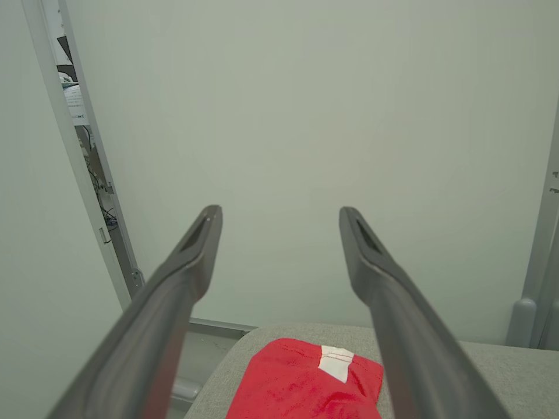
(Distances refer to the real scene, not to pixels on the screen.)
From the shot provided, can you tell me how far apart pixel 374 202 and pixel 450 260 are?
191mm

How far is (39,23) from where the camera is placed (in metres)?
0.43

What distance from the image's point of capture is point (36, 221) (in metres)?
0.45

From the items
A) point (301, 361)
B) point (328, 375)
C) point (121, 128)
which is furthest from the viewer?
point (121, 128)

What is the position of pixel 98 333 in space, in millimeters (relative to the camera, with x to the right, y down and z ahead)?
(-370, 255, 568)

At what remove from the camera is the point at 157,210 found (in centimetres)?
76.6

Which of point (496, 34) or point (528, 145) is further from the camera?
point (528, 145)

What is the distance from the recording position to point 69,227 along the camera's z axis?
0.51m

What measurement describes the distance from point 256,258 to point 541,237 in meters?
0.58

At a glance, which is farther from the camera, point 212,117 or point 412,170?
point 212,117

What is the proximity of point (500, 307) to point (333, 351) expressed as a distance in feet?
1.48

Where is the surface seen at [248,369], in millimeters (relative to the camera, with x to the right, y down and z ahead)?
(-31, 165, 293)

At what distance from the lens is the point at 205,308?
840 mm

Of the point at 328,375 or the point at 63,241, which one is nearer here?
the point at 328,375

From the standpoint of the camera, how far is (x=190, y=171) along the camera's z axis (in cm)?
69.1

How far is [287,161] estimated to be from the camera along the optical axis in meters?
0.61

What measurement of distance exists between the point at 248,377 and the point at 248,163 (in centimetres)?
44.8

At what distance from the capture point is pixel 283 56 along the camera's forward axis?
21.11 inches

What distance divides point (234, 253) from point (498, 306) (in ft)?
1.94

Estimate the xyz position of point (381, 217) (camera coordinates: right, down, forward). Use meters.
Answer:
(0.211, 0.017, 0.589)

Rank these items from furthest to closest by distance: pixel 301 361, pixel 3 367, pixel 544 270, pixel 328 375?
pixel 544 270 → pixel 3 367 → pixel 301 361 → pixel 328 375

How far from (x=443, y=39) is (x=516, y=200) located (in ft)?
1.01

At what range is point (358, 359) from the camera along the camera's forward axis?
1.072ft
